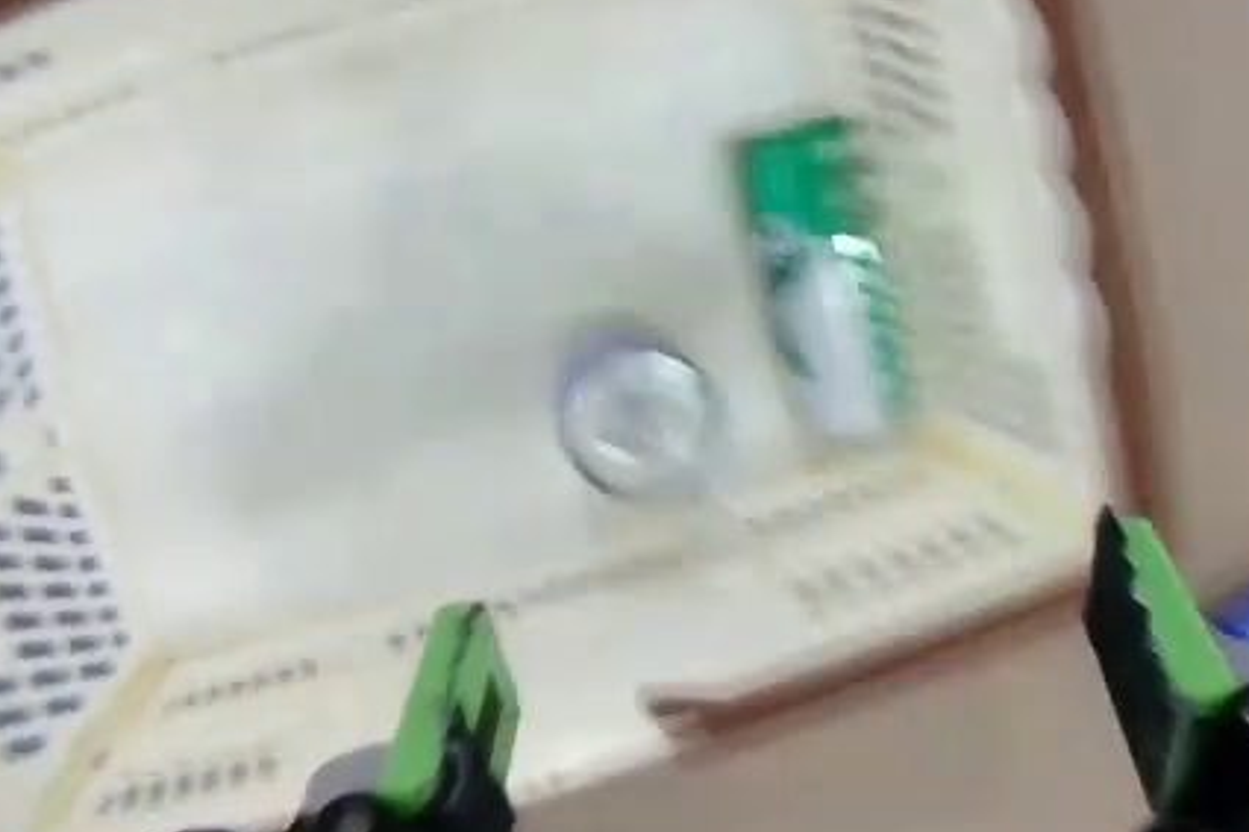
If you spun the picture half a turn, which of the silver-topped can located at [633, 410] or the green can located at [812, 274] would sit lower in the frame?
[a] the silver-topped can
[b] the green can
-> b
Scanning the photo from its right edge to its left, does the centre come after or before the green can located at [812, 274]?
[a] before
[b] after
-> b
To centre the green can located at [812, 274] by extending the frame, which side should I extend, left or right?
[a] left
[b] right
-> b
